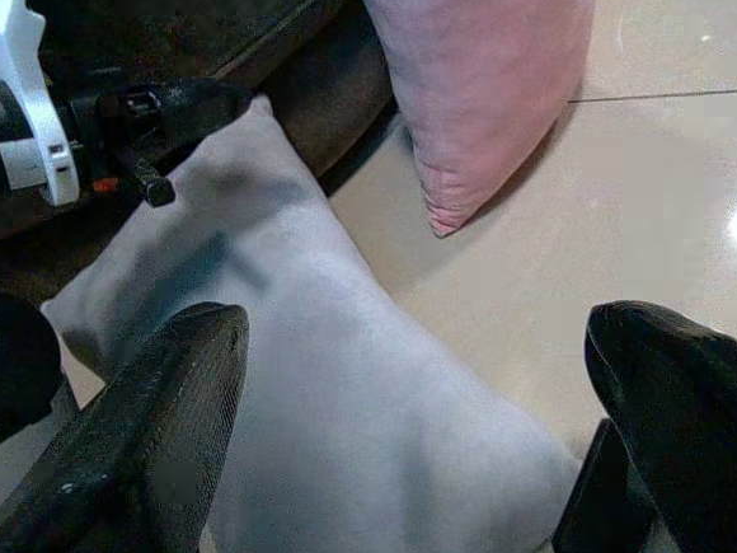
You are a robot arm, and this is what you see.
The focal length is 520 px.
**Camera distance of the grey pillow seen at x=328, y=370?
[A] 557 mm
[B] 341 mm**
B

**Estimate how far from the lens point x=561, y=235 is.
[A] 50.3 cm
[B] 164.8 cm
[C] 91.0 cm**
A

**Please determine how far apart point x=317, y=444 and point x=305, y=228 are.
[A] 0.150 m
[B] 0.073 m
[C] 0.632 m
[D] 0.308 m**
A

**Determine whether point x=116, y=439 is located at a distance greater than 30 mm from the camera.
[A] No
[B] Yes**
B

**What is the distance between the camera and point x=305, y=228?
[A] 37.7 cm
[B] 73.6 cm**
A

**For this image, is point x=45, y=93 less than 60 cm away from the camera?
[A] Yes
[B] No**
A

